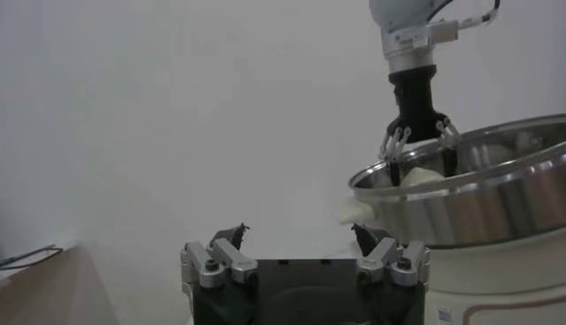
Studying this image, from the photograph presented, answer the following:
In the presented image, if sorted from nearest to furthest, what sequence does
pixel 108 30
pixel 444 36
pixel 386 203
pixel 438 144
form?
pixel 386 203
pixel 444 36
pixel 438 144
pixel 108 30

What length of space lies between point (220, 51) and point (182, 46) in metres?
0.087

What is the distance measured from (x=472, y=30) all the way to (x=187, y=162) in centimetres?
80.8

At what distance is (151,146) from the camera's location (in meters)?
0.676

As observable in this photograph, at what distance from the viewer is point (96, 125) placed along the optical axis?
2.176 feet

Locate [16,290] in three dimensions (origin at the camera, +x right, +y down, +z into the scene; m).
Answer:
(-0.613, 0.284, 0.666)

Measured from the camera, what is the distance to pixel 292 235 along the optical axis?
723mm

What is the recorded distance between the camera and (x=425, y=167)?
1.682 ft

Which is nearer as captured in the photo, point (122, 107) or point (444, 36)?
point (444, 36)

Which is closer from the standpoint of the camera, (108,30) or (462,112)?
(108,30)

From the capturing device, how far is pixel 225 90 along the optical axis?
68.3cm

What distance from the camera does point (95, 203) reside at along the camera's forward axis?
26.62 inches

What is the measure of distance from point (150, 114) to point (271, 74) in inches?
11.59

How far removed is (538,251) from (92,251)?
0.814m

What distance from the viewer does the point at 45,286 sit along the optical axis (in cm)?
68.2

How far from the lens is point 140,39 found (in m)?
0.657

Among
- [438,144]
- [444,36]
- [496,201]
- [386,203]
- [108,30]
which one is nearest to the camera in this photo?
[496,201]

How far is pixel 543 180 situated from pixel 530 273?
3.64 inches

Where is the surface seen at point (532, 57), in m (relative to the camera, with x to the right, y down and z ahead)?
(0.671, -0.294, 0.778)

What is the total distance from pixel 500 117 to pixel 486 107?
48 mm

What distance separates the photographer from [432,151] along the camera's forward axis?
1.694 ft

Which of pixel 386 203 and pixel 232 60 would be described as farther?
pixel 232 60

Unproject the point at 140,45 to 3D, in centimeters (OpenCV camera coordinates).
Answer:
(-32.5, -27.7, 65.8)
